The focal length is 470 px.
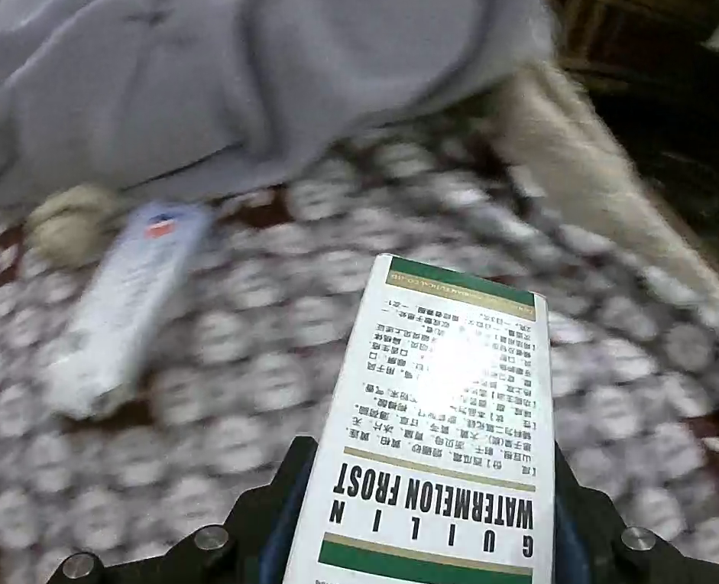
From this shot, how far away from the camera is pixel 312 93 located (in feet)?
0.790

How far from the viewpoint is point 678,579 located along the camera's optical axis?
53mm

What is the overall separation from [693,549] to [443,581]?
16.0cm

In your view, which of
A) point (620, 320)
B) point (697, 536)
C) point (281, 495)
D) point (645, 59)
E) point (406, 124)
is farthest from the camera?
point (645, 59)

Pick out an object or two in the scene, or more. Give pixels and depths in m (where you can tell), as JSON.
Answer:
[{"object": "crumpled beige wad", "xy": [67, 223], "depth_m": 0.231}, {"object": "patterned bedspread", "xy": [10, 449]}]

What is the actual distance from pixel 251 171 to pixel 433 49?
0.130m

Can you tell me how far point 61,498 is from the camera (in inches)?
6.60

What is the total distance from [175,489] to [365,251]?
0.154 meters

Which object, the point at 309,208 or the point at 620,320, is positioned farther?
the point at 309,208

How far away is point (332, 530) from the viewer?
0.252 feet

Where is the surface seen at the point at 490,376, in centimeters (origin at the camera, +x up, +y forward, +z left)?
(-1.9, 10.1, -2.9)

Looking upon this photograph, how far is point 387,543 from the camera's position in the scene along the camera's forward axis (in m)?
0.075

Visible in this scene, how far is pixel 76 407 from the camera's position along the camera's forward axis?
177 mm

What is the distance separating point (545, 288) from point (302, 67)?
0.597 ft

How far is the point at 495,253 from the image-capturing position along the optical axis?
0.261 meters

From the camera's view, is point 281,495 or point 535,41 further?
point 535,41

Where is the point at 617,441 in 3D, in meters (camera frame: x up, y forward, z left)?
(-0.066, 0.182, -0.116)

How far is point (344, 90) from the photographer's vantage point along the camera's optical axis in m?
0.239
